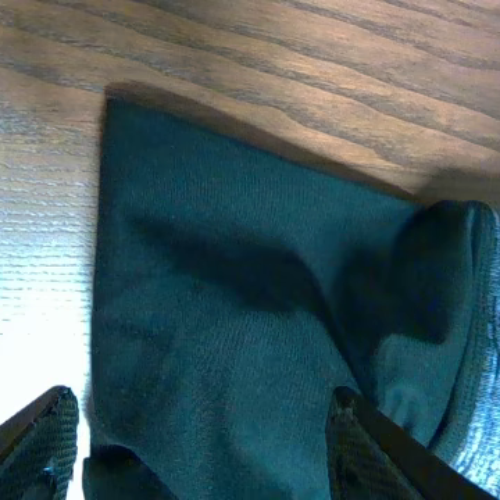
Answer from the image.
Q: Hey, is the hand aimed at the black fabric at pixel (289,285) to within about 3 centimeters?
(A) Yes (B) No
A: B
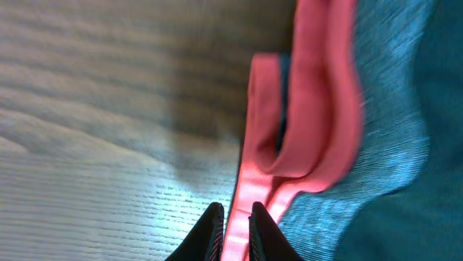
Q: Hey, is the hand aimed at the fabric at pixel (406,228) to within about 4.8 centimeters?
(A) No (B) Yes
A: A
